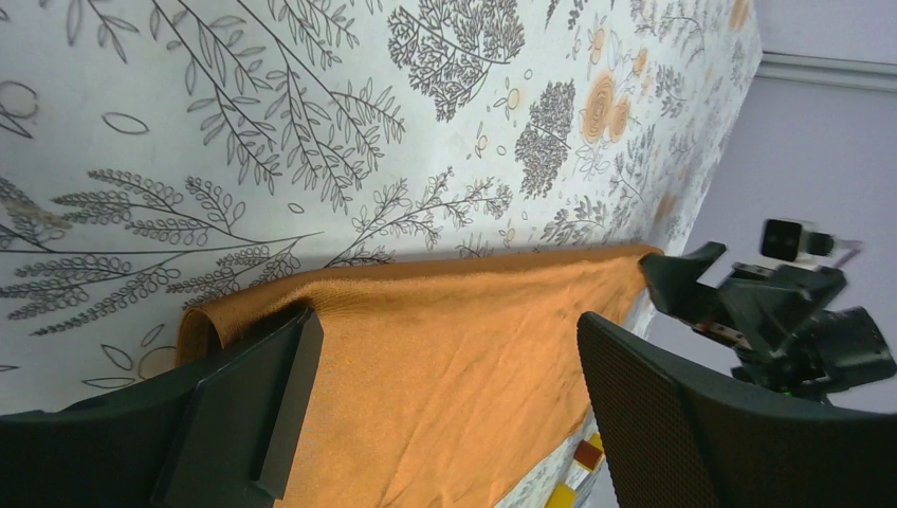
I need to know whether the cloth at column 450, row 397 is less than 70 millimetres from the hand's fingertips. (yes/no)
no
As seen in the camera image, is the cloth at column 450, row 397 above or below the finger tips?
below
